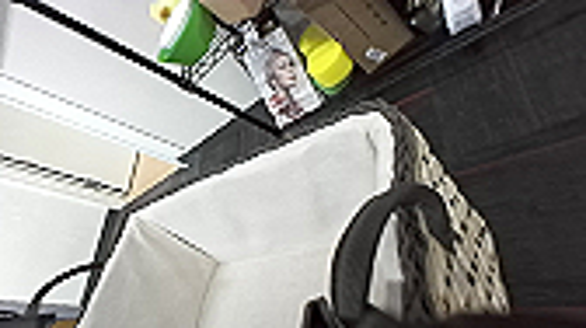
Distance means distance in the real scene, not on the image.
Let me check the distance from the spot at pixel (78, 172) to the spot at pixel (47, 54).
about 1.6 metres
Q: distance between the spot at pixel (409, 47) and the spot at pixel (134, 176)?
about 3.0 metres
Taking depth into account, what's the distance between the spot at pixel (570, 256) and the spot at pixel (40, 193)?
about 3.2 metres
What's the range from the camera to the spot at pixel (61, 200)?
about 2.6 metres
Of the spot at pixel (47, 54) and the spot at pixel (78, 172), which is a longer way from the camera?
the spot at pixel (78, 172)
